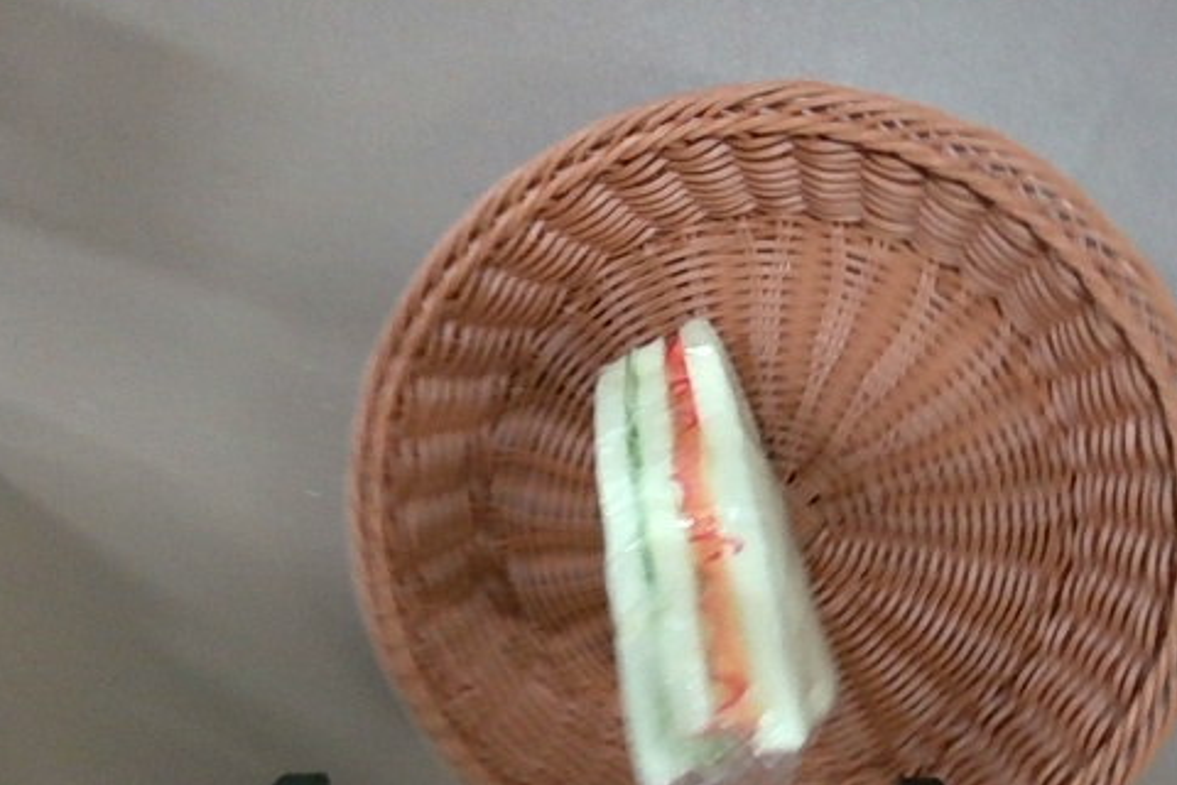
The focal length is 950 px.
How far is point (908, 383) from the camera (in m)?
0.334
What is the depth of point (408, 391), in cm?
32.6
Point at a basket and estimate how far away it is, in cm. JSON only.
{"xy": [1004, 501], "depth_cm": 34.0}
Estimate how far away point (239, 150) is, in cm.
36.4
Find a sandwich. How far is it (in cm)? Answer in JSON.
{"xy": [700, 572], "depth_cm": 27.7}
